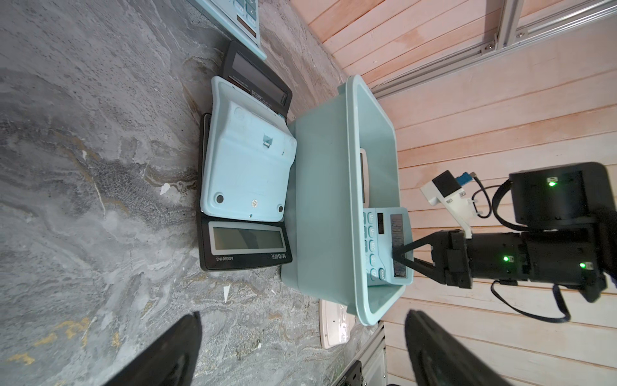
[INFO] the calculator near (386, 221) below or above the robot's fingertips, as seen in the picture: above
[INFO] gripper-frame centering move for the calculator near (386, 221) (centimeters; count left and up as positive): (-14.0, -10.9)
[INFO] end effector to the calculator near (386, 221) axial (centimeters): 24.2
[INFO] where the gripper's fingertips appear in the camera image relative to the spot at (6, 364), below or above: above
